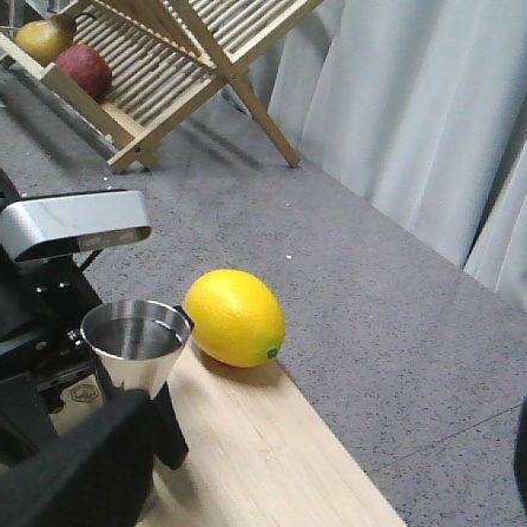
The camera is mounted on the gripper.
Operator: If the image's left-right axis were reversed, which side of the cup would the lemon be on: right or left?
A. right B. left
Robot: B.
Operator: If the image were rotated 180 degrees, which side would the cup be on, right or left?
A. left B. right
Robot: B.
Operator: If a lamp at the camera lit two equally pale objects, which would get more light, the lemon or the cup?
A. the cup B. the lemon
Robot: A.
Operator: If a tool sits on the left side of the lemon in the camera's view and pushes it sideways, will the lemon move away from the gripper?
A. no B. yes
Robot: A.
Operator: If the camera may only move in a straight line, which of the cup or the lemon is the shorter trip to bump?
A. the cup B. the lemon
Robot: A.
